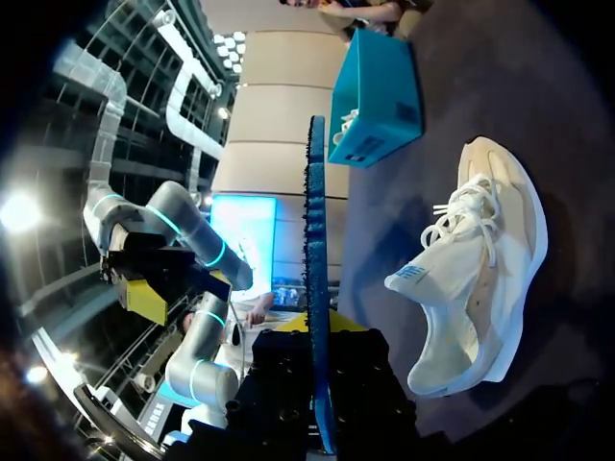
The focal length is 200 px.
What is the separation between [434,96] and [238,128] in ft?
7.54

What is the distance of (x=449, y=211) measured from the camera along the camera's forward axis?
0.17 metres

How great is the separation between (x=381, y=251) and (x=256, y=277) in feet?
5.18

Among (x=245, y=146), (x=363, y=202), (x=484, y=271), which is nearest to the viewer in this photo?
(x=484, y=271)

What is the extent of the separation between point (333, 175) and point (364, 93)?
1.77m

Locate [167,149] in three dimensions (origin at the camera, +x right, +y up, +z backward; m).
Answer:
(-4.116, 2.335, -3.907)

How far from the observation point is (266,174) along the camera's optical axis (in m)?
1.95

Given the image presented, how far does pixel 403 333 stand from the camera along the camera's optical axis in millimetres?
377

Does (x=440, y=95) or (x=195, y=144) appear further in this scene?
(x=195, y=144)

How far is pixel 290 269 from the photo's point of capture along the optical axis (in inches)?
83.58

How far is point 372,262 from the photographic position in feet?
1.95

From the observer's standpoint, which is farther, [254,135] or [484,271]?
[254,135]

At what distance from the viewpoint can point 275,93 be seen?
1952mm

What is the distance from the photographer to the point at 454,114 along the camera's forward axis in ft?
0.78

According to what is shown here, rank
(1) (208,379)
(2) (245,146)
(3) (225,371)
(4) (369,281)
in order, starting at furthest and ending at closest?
(2) (245,146), (4) (369,281), (3) (225,371), (1) (208,379)

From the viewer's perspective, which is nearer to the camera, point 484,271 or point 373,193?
point 484,271

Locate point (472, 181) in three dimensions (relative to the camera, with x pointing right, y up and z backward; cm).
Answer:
(14.0, 5.0, -14.4)

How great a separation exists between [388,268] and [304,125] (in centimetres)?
209.9

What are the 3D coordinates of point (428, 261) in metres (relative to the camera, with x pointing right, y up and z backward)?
(0.079, -0.019, -0.135)

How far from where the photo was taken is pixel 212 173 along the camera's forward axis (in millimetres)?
5262

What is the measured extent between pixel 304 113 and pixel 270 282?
6.224ft

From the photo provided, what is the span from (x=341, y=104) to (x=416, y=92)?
400 mm

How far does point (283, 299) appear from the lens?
2.19 m
